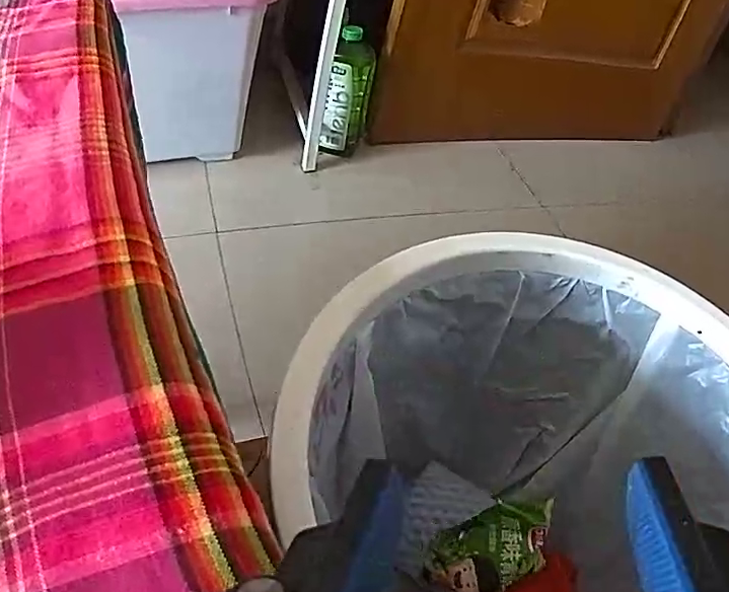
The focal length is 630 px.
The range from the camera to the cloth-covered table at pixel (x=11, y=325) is 0.16 m.
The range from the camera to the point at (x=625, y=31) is 1.12 m.
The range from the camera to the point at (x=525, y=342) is 0.31 m.
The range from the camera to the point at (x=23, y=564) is 0.11 m.
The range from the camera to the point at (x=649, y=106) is 1.30 m.
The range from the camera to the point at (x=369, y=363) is 0.26 m.
